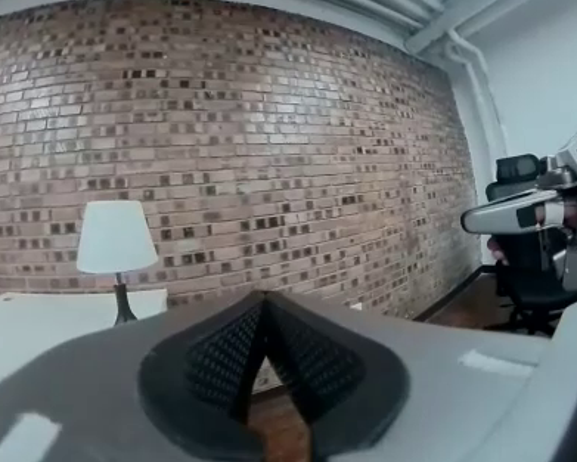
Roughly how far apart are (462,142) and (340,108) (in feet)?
5.925

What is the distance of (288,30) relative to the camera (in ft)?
3.537

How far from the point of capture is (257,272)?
108.0 centimetres

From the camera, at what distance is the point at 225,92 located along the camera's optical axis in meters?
0.944

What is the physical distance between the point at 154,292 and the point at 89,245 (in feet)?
1.618

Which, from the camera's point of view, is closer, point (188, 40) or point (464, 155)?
point (188, 40)

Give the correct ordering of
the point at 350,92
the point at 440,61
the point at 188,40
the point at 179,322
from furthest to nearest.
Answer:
the point at 440,61, the point at 350,92, the point at 188,40, the point at 179,322

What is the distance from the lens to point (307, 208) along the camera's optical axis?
1.179 m

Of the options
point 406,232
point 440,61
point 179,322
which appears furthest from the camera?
point 440,61

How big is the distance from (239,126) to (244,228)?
0.504 metres

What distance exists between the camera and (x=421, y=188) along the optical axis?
5.362 feet

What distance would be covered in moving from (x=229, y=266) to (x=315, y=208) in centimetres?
53.3

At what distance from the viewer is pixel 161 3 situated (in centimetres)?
72.2

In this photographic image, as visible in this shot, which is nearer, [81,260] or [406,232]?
[81,260]

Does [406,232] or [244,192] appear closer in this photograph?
[244,192]

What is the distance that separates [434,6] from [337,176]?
1.856 metres

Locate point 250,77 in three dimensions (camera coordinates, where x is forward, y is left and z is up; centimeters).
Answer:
(99.4, 19.3, 81.5)

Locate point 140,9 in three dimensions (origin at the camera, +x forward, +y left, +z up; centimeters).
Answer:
(67.9, 80.3, 119.0)

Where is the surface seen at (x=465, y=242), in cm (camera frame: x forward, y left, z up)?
(202.6, -179.2, -19.1)

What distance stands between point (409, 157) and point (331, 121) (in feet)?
2.499

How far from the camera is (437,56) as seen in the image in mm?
1822

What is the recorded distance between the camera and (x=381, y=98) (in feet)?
4.704

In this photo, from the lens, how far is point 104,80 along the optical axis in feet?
2.221
